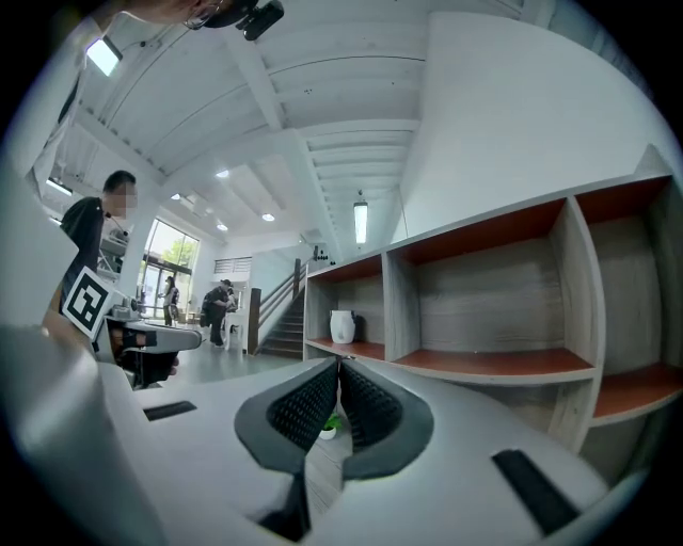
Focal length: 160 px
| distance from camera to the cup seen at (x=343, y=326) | 1.4 feet |
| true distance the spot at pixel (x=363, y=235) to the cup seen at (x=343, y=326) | 8.8 feet |
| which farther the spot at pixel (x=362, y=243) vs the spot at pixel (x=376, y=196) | the spot at pixel (x=362, y=243) |
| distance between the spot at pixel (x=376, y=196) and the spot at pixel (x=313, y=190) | 3.4 feet |
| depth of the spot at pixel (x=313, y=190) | 6.6 feet |
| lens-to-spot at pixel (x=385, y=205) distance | 8.6 feet |
